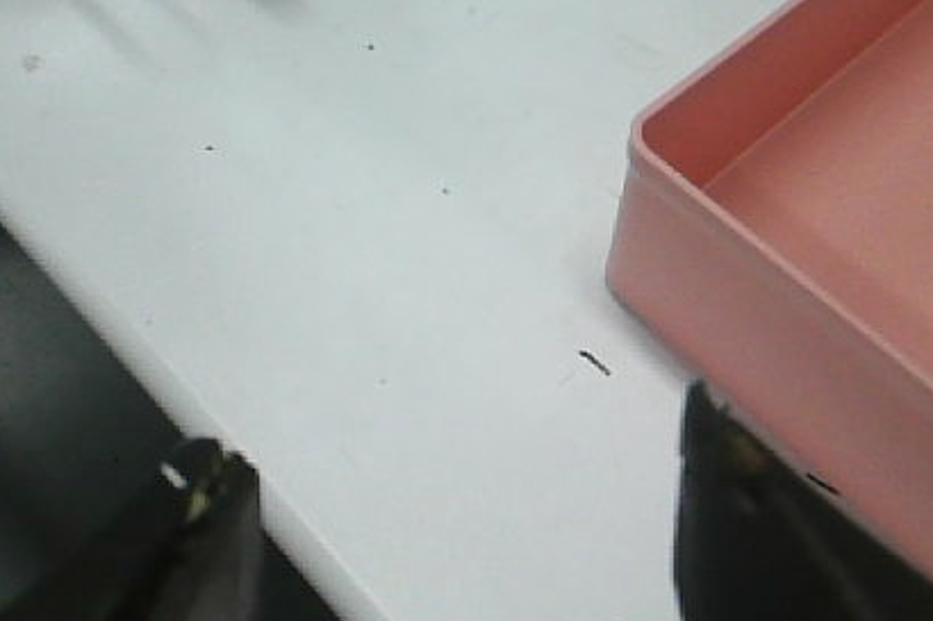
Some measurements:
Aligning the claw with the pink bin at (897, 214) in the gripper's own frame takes 19.9 cm to the right and 11.0 cm down.
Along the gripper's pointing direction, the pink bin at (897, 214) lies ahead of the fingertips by 37.5 cm.
